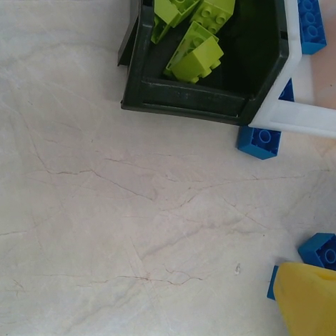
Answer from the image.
### If the end effector should aim straight at the green legos near (x=196, y=58), what in-plane move is needed? Use mm. A rough figure will do.
53 millimetres right, then 56 millimetres up.

### Is the gripper going to be short of the stray blue brick near (x=258, y=140) even after moving 100 millimetres in the direction it points? Yes or no?
Yes.

### State whether the stray blue brick near (x=258, y=140) appears left or right of the gripper.
Right.

### remaining gripper advance to the green legos near (x=196, y=58)? Use mm. A rough figure will do.
177 millimetres.

